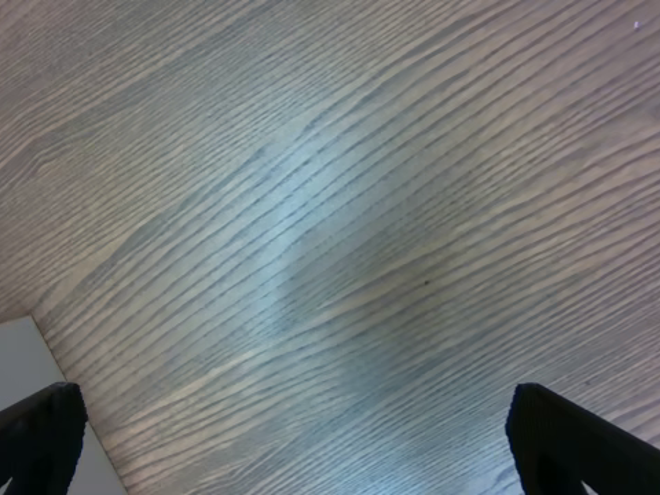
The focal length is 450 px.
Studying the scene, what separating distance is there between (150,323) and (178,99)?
16.8 centimetres

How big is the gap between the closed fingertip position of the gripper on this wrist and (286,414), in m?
0.250

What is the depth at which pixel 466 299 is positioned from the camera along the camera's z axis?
32.0 centimetres

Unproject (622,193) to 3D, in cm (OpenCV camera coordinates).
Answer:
(19.4, -3.6, 31.5)

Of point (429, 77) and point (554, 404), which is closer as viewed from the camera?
point (554, 404)

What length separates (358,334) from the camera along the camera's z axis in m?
0.323

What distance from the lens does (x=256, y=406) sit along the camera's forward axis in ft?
1.072

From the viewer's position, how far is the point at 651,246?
12.46 inches

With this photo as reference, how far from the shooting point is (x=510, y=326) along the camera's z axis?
1.052ft

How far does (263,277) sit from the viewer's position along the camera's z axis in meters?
0.322

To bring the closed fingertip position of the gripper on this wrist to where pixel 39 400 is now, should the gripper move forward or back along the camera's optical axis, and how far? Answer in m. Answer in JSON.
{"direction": "back", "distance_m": 0.017}

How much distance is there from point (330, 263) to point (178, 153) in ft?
0.452

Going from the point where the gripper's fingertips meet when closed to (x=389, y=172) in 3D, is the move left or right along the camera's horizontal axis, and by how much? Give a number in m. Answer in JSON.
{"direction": "right", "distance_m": 0.050}

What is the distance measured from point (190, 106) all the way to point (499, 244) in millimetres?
240

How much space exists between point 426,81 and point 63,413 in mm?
297

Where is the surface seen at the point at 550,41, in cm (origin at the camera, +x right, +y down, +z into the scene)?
(14.7, -13.8, 31.1)

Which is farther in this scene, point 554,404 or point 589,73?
point 589,73

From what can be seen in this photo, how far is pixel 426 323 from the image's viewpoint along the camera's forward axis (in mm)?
322

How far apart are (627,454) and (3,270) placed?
1.296 ft

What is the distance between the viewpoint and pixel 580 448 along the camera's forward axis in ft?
0.247

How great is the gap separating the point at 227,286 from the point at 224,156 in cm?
9.5

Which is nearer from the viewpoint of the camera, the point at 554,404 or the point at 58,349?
the point at 554,404

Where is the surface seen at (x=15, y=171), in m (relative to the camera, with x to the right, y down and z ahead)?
(-0.243, -0.059, 0.322)

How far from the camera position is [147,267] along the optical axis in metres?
0.323

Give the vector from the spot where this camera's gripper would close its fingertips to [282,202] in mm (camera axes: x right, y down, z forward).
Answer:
(-26, -67, 225)
